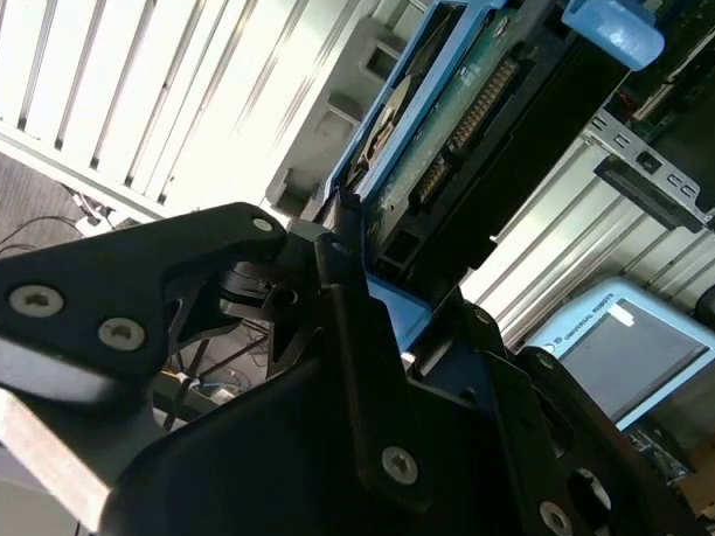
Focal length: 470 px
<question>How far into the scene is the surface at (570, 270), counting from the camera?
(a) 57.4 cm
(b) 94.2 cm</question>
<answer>a</answer>
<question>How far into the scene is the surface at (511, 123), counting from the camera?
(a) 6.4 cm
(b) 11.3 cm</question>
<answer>b</answer>
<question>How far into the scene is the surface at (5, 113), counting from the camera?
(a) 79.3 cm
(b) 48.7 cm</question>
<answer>b</answer>
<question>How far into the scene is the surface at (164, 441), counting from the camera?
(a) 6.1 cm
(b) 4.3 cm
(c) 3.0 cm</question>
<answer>a</answer>
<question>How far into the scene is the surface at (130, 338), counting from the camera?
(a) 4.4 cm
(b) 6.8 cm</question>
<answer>b</answer>
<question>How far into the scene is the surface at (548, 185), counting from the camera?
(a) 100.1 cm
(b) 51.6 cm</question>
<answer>b</answer>
